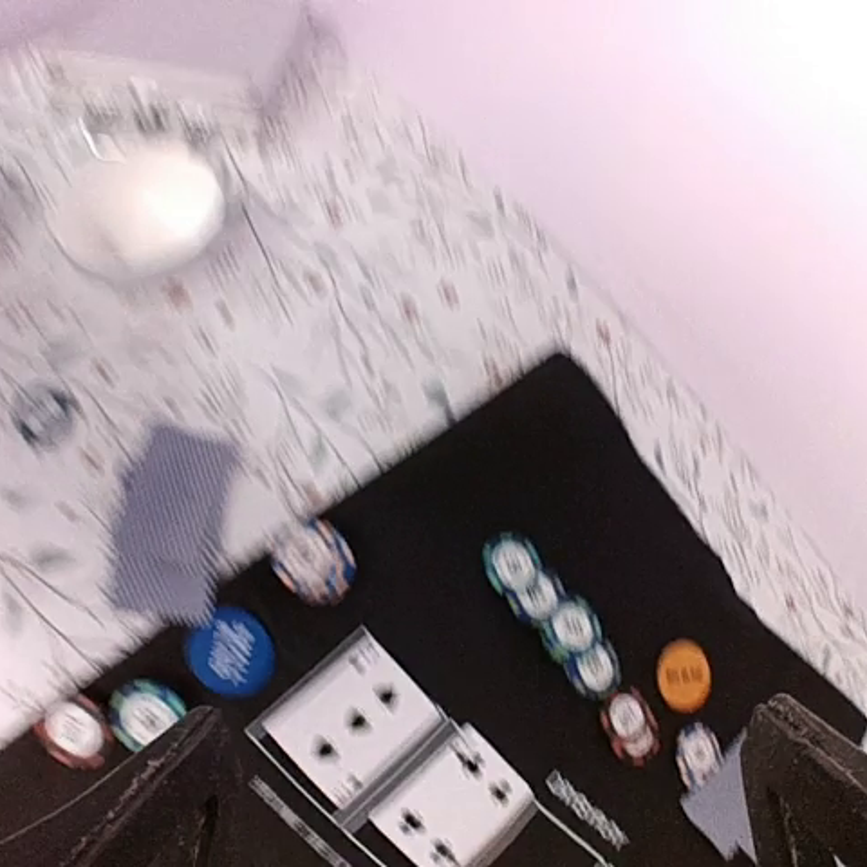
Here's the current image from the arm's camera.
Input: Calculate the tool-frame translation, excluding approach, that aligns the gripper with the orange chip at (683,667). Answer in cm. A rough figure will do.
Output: The in-plane displacement from the gripper axis to the orange chip at (683,667) amounts to 15 cm to the right and 25 cm down.
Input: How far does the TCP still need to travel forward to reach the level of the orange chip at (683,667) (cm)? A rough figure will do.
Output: The approach-axis offset between the TCP and the orange chip at (683,667) is 24 cm.
